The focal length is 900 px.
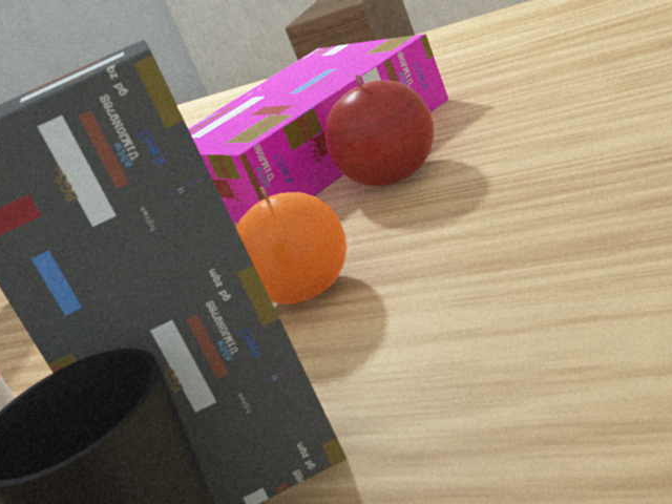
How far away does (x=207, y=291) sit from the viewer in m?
0.363

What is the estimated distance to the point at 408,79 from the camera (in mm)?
771

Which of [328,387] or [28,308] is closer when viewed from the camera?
[28,308]

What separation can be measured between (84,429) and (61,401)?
15 millimetres

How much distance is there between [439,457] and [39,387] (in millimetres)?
167

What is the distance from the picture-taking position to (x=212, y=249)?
358mm

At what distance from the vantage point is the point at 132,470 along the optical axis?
11.90 inches

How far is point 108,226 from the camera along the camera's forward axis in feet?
1.130

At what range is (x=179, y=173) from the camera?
345 mm

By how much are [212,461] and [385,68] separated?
449 mm

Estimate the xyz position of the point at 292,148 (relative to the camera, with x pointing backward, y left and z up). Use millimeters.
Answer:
(-701, 34, 80)

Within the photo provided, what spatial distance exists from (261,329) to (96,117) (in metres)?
0.109

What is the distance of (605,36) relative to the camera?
792 mm

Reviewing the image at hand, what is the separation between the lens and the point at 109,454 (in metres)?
0.295

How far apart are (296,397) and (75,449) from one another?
94 mm

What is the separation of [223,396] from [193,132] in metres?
0.445

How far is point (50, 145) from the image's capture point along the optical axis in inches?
12.96

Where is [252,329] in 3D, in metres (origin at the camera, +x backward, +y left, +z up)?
(-0.374, 0.035, -0.032)

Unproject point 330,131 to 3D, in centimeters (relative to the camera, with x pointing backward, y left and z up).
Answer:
(-65.6, 0.4, 8.7)
